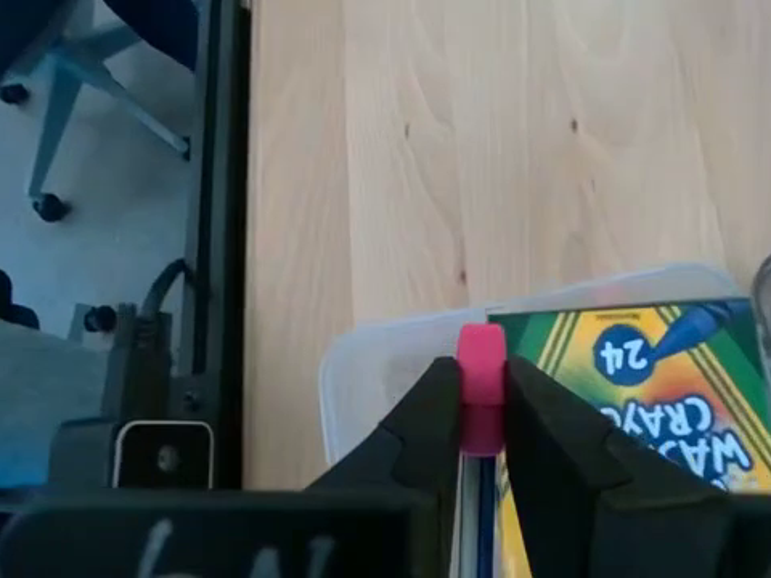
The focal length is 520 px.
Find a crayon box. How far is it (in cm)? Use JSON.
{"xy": [644, 400], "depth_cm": 13.5}
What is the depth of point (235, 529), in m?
0.035
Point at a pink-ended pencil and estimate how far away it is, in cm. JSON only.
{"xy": [479, 373], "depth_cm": 10.1}
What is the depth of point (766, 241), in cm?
18.6
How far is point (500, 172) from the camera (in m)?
0.213
